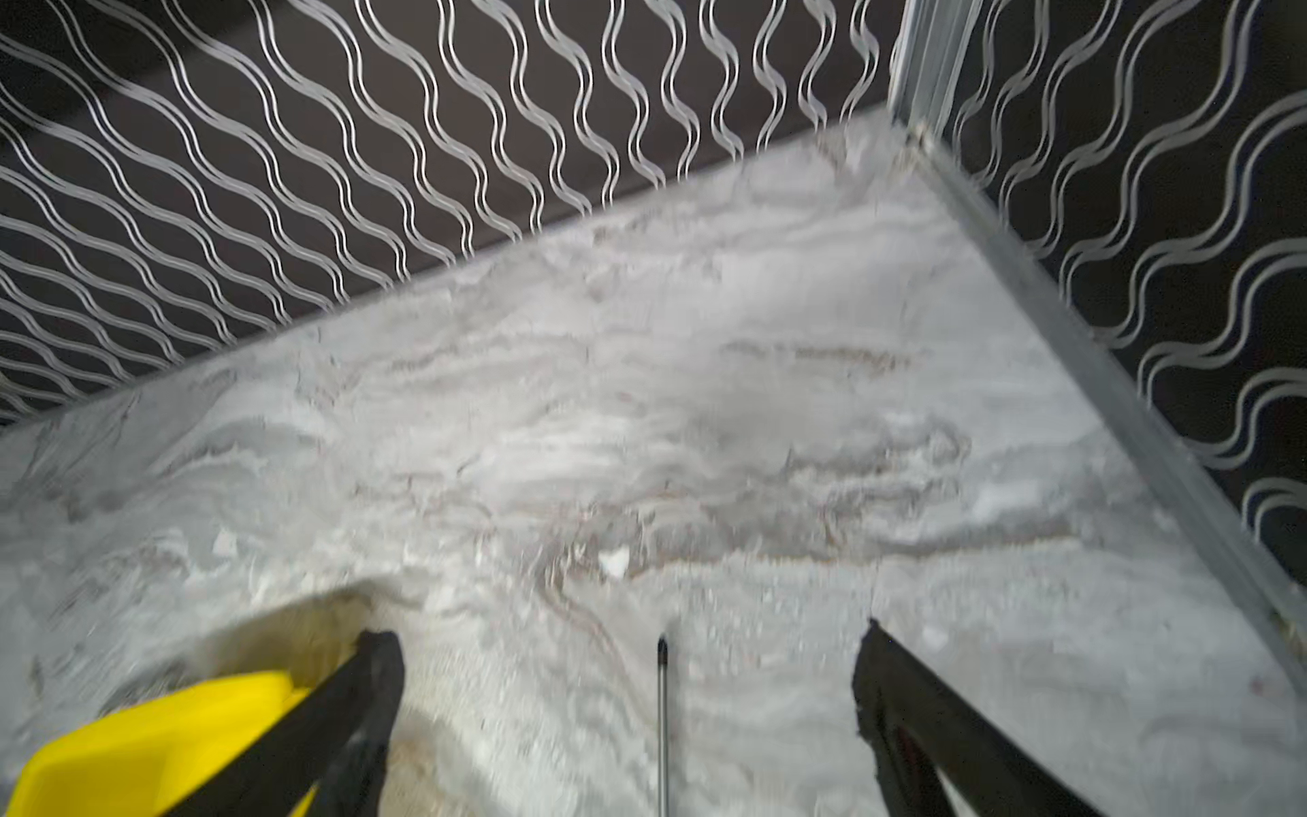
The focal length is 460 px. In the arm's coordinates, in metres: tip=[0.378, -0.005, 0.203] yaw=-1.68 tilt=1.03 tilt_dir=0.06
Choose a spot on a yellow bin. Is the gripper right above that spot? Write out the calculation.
Yellow bin: at (133, 761)
Spot straight below the gripper: (727, 679)
Gap right in the picture ~ -0.388 m
Gap up in the picture ~ -0.040 m
Picture right, in the arm's axes = (cos(yaw), sin(yaw)) = (cos(-1.68), sin(-1.68)) = (-0.109, -0.994)
Picture up, in the arm's axes = (-sin(yaw), cos(yaw)) = (0.994, -0.109)
Move = gap right * picture right + gap up * picture up = -0.388 * (-0.109, -0.994) + (-0.040) * (0.994, -0.109) = (0.003, 0.390) m
Goal = tip + move = (0.378, -0.005) + (0.003, 0.390) = (0.381, 0.385) m
Length of the move = sqrt(0.003**2 + 0.390**2) = 0.390 m
Lined up (within 0.02 m)? 0.390 >= 0.02, so no
